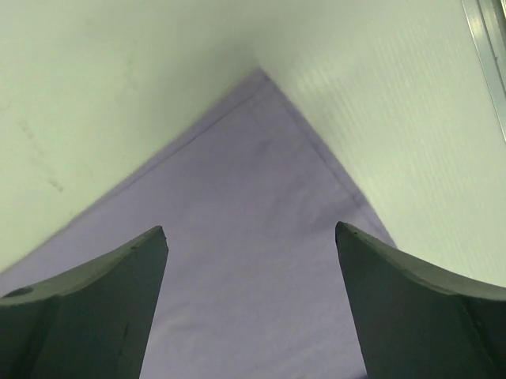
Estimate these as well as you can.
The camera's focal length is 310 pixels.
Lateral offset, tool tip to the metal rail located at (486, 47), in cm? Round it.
14 cm right
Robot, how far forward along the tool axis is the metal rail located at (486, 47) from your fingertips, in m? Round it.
roughly 0.11 m
